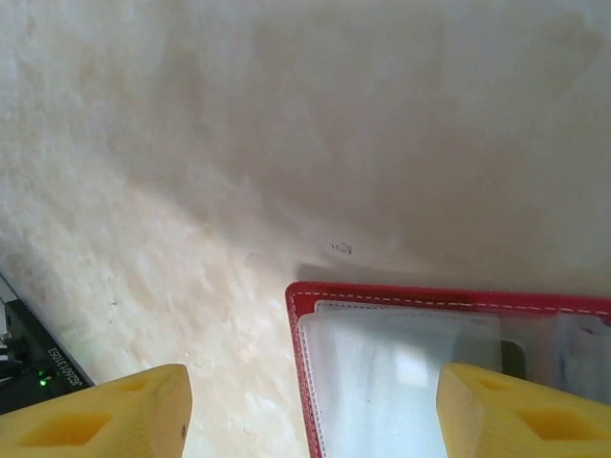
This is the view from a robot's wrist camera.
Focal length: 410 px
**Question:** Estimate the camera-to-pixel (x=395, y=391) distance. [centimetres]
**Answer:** 11.5 cm

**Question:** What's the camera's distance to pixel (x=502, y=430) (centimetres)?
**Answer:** 6.3 cm

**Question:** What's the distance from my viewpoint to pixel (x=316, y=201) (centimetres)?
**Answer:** 12.5 cm

